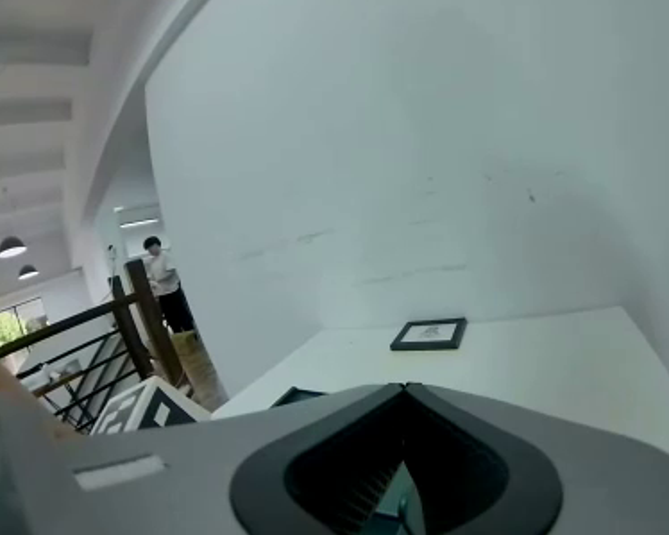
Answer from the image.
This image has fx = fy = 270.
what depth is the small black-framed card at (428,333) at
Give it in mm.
around 557 mm
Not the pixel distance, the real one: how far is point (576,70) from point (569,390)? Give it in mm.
around 547 mm
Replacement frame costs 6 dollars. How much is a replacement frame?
6 dollars
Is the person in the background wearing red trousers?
No, the trousers are black
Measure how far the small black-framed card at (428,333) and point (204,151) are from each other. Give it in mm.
around 980 mm
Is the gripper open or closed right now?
Looks closed, tips together
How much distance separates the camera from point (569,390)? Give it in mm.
around 257 mm
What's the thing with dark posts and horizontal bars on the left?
A stair railing
